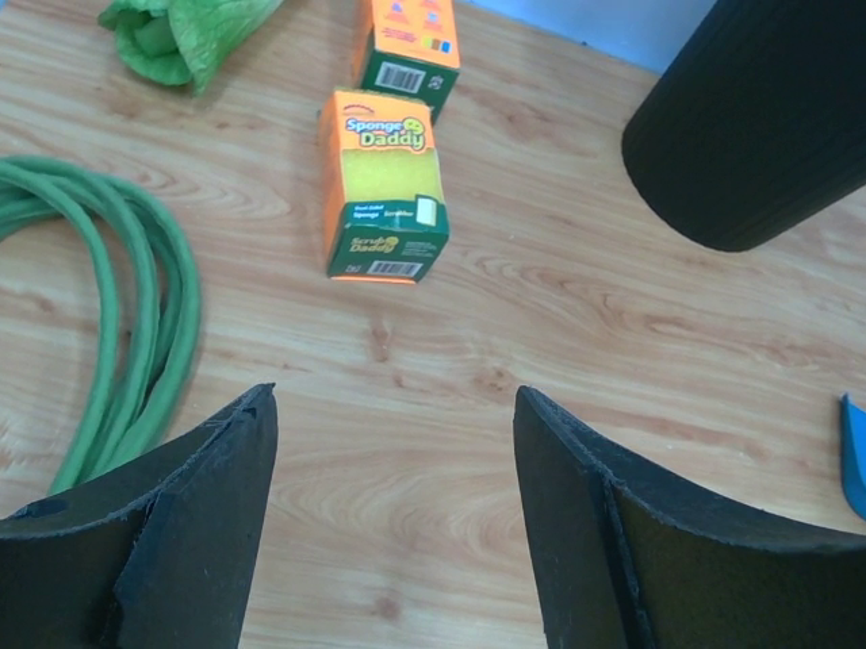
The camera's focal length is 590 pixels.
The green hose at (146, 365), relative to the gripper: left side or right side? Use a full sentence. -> The side of the gripper that the green hose at (146, 365) is on is the left.
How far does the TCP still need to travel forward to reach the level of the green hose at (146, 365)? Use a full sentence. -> Depth-wise, along the approach, the green hose at (146, 365) lies in front of the fingers by 105 millimetres.
